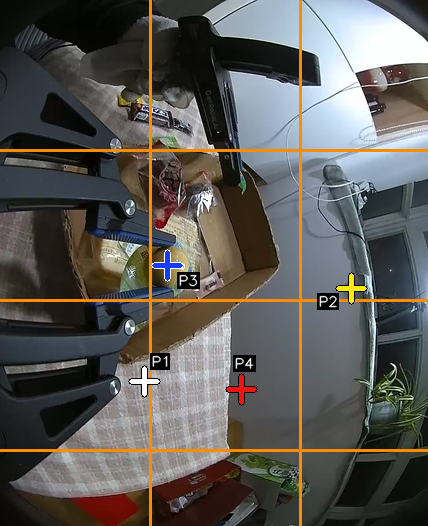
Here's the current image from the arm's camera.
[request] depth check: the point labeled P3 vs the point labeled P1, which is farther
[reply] It would be the point labeled P1.
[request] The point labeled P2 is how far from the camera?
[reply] Looks like 0.488 m.
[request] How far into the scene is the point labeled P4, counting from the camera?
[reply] 0.633 m or so.
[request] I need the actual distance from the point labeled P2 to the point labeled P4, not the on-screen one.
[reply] It's about 0.509 m.
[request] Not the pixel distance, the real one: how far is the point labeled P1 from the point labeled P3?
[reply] They're about 0.141 m apart.
